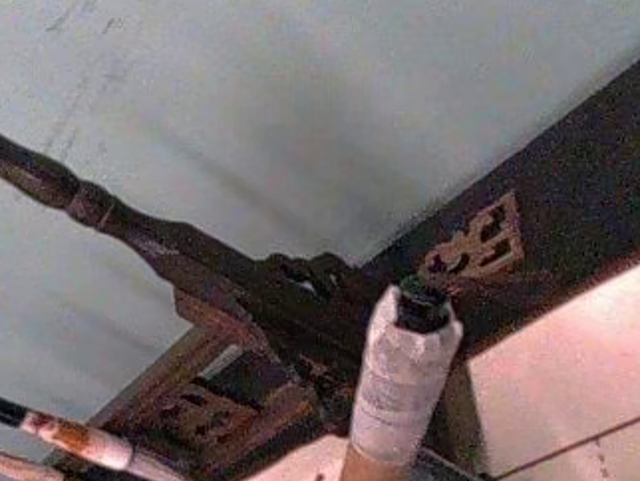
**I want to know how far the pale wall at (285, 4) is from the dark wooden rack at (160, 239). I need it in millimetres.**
Best guess: 122 millimetres.

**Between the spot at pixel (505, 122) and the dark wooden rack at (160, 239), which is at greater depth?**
The spot at pixel (505, 122) sits farther back.

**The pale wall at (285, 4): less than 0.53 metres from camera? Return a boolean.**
True

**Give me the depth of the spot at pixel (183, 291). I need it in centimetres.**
It's roughly 24 centimetres from the lens.

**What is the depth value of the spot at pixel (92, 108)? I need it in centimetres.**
It's roughly 34 centimetres from the lens.

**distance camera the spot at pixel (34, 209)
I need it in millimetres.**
It's roughly 387 millimetres from the lens.

